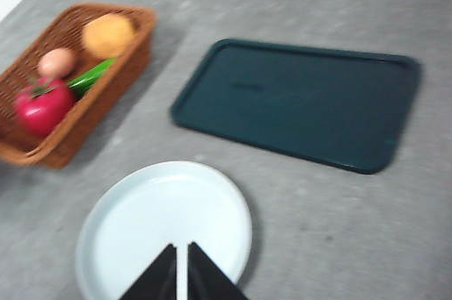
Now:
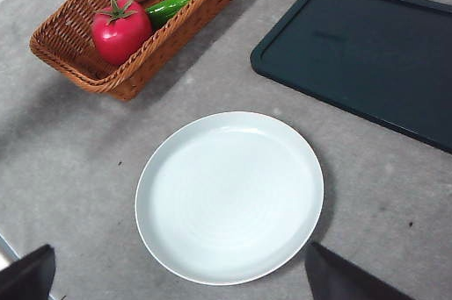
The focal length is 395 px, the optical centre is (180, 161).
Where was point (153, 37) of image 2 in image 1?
[75, 107]
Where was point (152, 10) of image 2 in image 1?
[73, 84]
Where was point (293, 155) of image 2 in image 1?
[219, 194]
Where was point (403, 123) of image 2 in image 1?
[305, 151]
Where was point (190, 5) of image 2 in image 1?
[105, 76]
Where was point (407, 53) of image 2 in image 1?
[299, 92]
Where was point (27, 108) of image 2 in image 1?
out of view
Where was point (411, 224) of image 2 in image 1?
[329, 238]
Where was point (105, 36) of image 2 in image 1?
[29, 112]
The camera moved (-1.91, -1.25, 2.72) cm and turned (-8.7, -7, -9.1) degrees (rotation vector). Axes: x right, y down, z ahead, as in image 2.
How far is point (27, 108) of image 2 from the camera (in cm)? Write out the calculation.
In image 1: out of view, so can't triangulate
Depth by eye ~ 57.9 cm
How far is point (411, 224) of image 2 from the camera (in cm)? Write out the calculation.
In image 1: (329, 238)
Lens distortion: small
With the camera's turn undone = (329, 238) rotated by (8.7, 7, 9.1) degrees = (373, 207)
Shift in x = 373 - 411 = -38 px
Pixels from centre = 373 - 180 = 193 px
Depth = (focal length * move right - pixels from centre * move ahead) / shift = (395 * (-1.91) - 193 * 2.72) / (-38) = (-754.45 - 524.96) / (-38) = -1279.41 / (-38) = 33.7 cm
